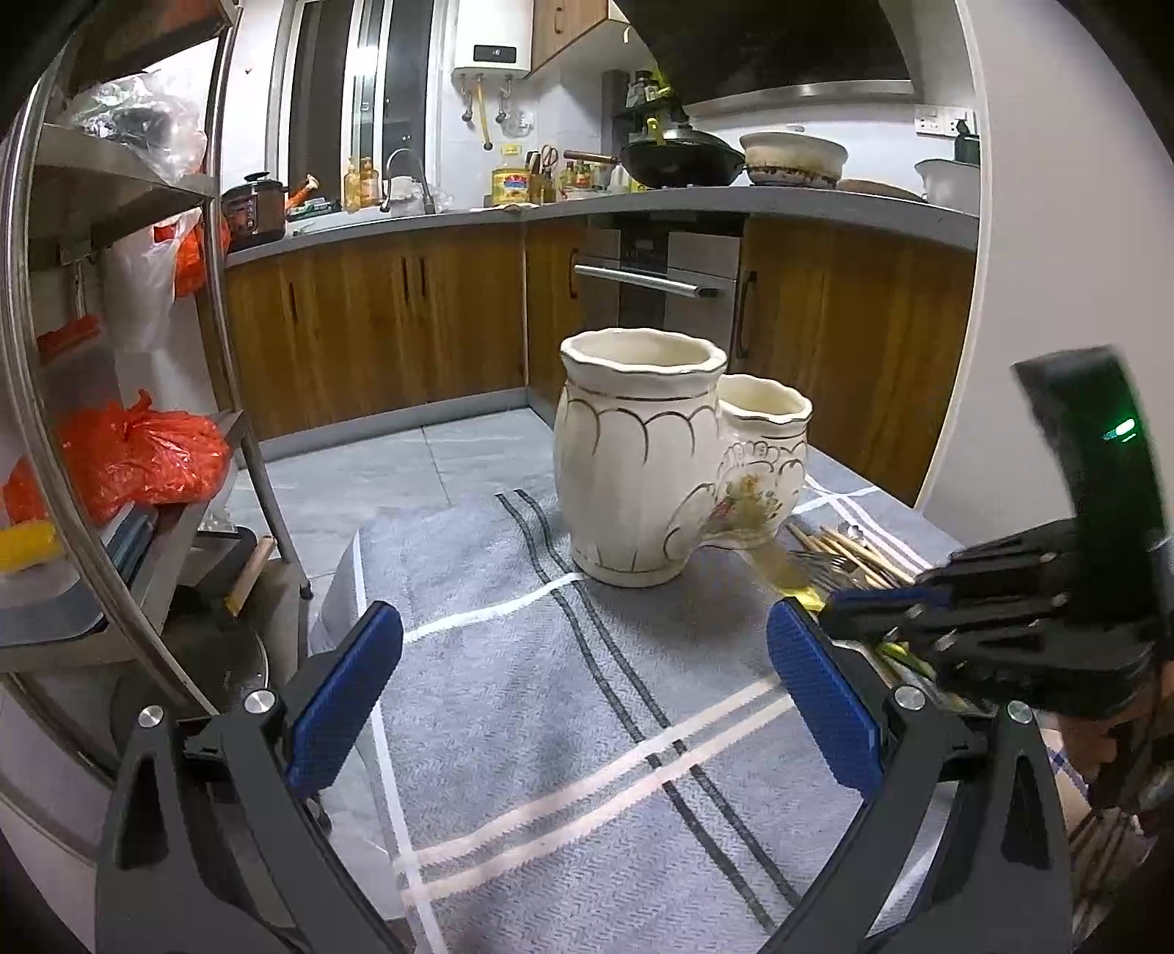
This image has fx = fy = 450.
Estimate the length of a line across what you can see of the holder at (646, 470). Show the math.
True span ≈ 12.5 cm
Edges: (691, 557), (695, 337)
Span in pixels = √((695 - 691)² + (557 - 337)²) = 220 px
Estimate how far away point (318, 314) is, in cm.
124.7
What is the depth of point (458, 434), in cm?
159.2
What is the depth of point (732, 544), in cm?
28.8
